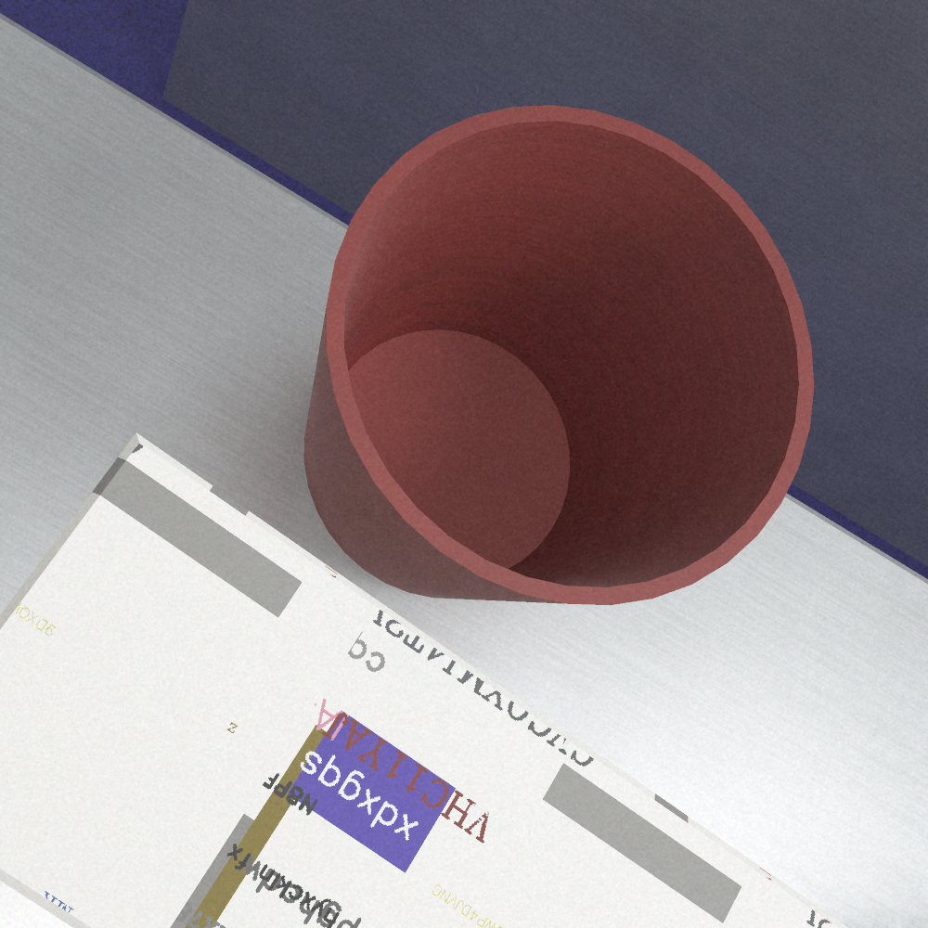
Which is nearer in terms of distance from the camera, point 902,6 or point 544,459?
point 544,459

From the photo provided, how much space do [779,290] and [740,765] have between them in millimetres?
119

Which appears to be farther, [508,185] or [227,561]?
[508,185]

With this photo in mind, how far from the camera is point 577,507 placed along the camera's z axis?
1.138 ft

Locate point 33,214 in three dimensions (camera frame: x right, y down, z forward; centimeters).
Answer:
(-9.1, -5.2, 33.8)

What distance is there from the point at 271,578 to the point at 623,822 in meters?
0.04

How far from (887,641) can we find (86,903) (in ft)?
0.90

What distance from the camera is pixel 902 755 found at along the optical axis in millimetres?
369

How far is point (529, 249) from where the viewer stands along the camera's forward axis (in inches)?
12.72

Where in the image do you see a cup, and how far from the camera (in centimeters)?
(555,367), 35.2 centimeters

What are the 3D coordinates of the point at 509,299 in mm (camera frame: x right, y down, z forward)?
(10, -35, 341)

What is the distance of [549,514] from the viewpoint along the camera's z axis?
353mm

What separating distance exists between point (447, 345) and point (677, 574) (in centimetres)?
10.3

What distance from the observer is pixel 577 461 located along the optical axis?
35.4 cm

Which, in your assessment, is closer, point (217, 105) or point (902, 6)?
point (902, 6)

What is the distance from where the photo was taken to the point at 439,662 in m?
0.15

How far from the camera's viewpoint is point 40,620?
14.0cm

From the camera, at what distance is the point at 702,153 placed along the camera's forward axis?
81.4 cm
